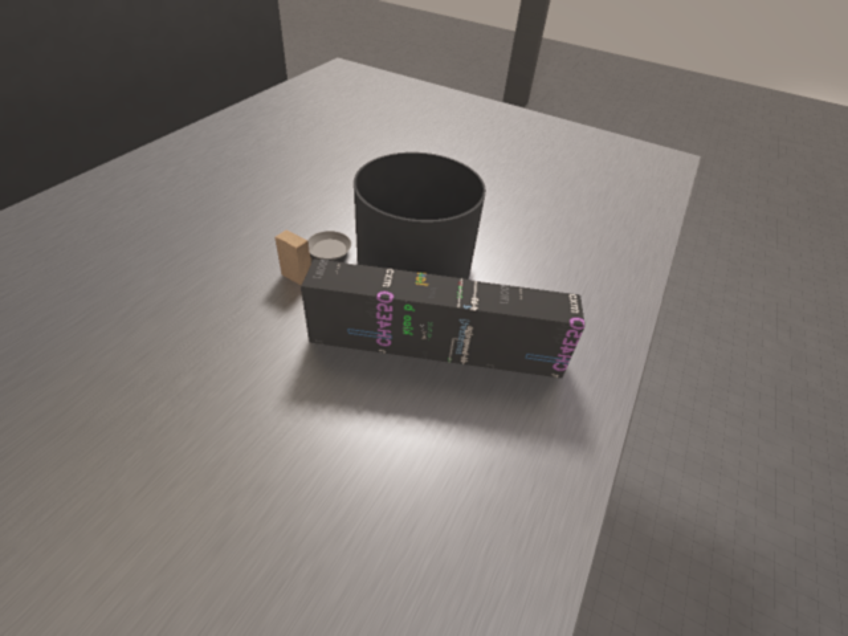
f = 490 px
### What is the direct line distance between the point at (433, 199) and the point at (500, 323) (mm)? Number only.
218

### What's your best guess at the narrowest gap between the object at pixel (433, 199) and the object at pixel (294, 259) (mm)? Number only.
50

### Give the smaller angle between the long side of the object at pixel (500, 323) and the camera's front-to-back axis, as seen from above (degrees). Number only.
87

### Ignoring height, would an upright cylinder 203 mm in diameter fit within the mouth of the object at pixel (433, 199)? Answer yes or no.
no

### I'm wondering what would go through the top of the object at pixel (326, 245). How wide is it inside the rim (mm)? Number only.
50

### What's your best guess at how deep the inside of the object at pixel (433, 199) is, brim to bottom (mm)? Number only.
98

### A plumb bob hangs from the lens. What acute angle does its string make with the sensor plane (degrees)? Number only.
45

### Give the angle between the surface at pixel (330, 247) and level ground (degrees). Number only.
0

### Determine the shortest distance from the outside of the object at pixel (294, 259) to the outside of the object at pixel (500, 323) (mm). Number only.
47

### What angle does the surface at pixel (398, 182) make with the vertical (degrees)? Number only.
0

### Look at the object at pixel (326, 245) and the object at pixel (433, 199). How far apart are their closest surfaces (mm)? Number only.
8

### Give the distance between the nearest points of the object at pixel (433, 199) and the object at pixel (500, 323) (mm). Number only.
36

